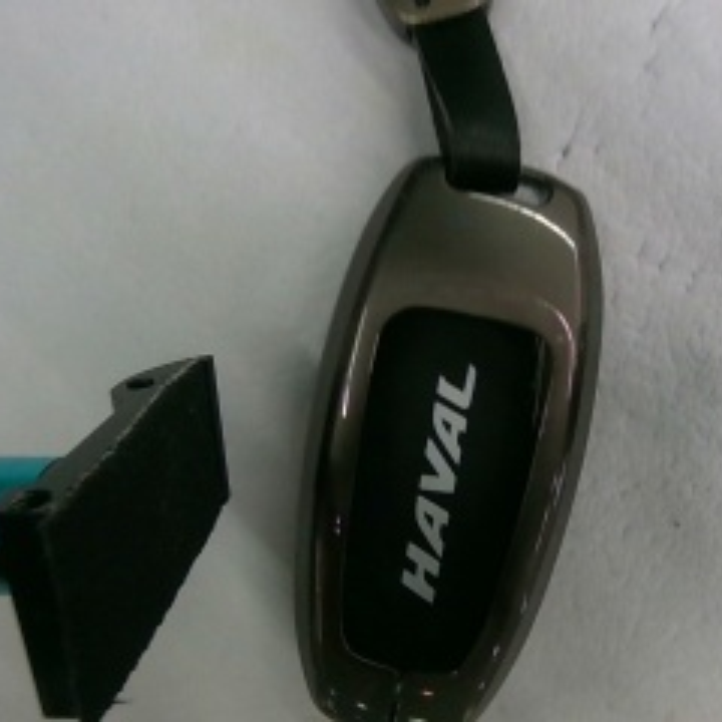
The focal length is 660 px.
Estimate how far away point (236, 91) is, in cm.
11.1
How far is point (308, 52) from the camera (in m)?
0.111
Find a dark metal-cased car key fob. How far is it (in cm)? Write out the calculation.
Pixel: (458, 383)
Opposite edges: (314, 421), (577, 472)
Size in the image = √((577 − 314)² + (472 − 421)²) = 268 px
Physical size ≈ 4.0 cm
Distance = focal length × physical size ÷ size in the image = 660 × 4.0 ÷ 268 = 9.9 cm
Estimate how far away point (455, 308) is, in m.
0.095
